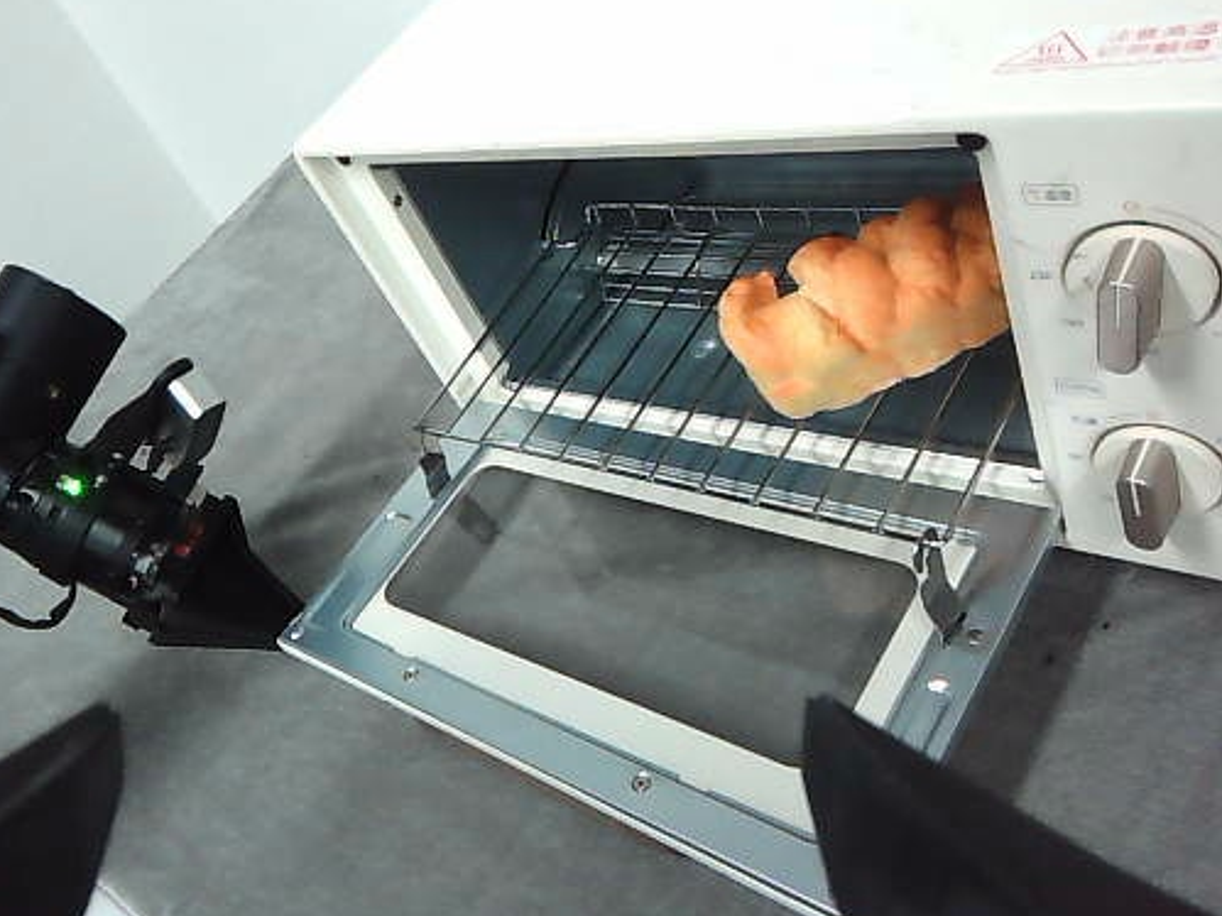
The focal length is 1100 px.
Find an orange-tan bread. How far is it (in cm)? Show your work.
Position in the image: (885, 304)
Edges: (839, 236), (900, 378)
Size in the image = √((900 - 839)² + (378 - 236)²) = 155 px
Real size ≈ 5.2 cm
Depth = focal length × real size / size in the image = 1100 × 5.2 / 155 = 36.9 cm
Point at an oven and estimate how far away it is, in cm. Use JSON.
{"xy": [613, 584], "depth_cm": 50.9}
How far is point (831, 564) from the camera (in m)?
0.46
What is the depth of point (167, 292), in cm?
95.3
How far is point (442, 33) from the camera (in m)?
0.49
